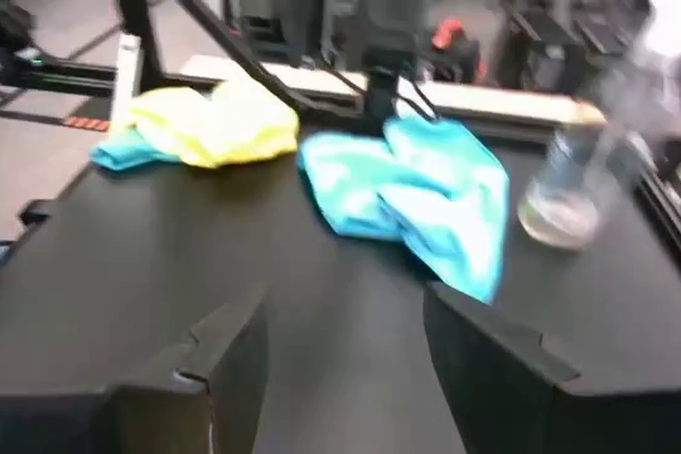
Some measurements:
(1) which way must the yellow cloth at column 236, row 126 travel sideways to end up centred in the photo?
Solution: Right
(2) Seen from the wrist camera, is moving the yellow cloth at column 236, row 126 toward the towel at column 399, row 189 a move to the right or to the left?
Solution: Right
